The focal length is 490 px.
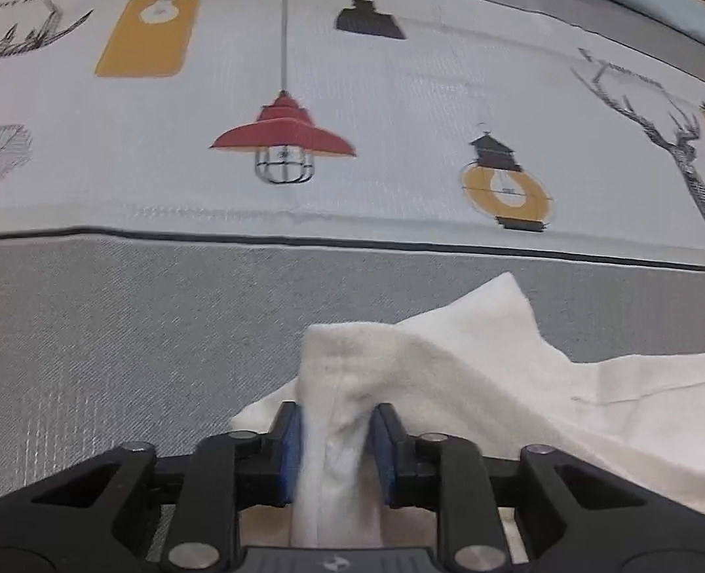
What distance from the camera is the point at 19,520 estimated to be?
0.06 m

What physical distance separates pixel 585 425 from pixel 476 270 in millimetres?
96

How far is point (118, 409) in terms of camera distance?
17.5cm

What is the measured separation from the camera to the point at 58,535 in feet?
0.18

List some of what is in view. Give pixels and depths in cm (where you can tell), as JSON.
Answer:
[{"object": "white garment", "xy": [582, 420], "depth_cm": 20.5}, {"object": "bed cover", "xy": [25, 355], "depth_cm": 17.5}, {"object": "pale printed band", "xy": [386, 73]}]

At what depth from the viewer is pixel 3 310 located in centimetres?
18.1

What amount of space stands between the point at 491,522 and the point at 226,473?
4.7 cm

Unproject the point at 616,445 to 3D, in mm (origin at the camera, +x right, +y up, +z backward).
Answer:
(122, -73, -193)

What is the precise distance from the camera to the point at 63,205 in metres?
0.21

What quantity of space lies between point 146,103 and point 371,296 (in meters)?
0.18

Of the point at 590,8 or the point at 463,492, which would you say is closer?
the point at 463,492

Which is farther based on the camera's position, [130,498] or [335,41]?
[335,41]

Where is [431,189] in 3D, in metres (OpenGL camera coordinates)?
(0.044, 0.055, -0.269)

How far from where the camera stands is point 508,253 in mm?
258

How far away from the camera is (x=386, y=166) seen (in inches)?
10.61

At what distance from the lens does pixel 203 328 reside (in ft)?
0.66

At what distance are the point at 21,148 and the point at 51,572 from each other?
0.26 m
